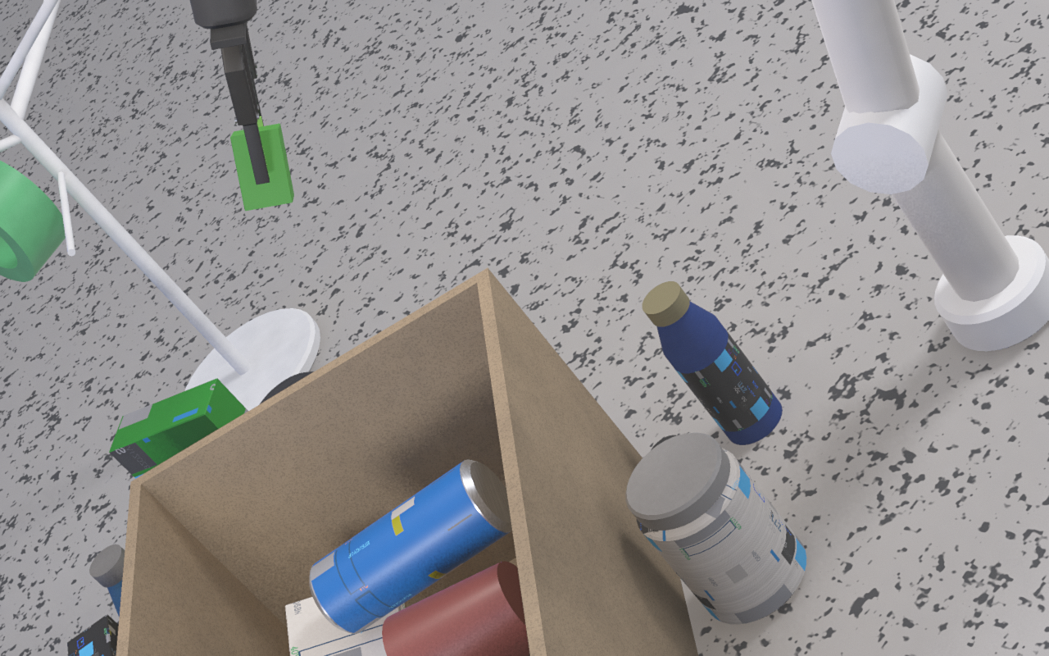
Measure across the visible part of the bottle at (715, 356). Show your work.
True size ≈ 4.4 cm
Opposite edges: (684, 381), (735, 342)
Size in the image = sqrt((735 - 684)^2 + (381 - 342)^2) = 64 px
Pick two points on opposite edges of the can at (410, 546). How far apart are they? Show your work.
True size ≈ 5.2 cm
Opposite edges: (388, 513), (434, 582)
Size in the image = sqrt((434 - 388)^2 + (582 - 513)^2) = 83 px
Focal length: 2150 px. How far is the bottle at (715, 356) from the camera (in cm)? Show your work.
Distance from the camera = focal length * true size / size in the image = 2150 * 4.4 / 64 = 147.8 cm
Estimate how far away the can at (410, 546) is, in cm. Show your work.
Distance from the camera = focal length * true size / size in the image = 2150 * 5.2 / 83 = 134.7 cm
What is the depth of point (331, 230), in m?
2.088
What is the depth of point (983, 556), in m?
1.311
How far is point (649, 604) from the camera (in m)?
1.352
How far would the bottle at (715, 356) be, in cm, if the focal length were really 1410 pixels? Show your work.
Distance from the camera = focal length * true size / size in the image = 1410 * 4.4 / 64 = 96.9 cm
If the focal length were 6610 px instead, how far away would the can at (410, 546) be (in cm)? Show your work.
Distance from the camera = focal length * true size / size in the image = 6610 * 5.2 / 83 = 414.1 cm
